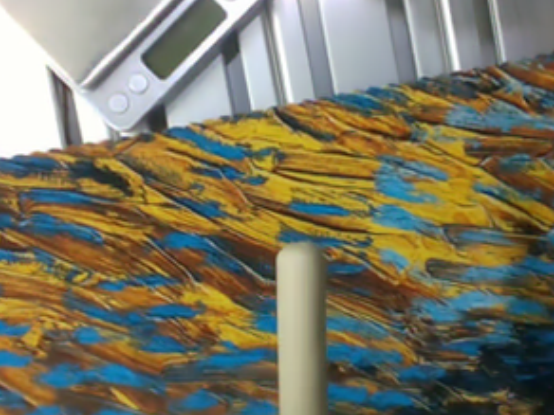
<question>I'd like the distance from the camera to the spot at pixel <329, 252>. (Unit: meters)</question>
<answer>0.387 m.</answer>
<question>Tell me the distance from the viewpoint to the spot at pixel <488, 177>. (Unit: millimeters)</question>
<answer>386 mm.</answer>
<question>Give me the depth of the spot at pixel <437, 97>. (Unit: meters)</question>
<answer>0.387 m.</answer>
